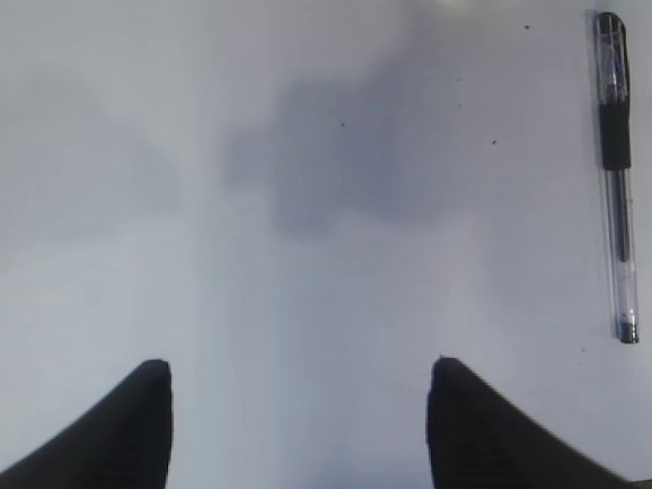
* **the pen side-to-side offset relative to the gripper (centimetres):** 13.9 to the right
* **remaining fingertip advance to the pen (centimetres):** 16.5
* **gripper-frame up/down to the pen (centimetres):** 6.8 up
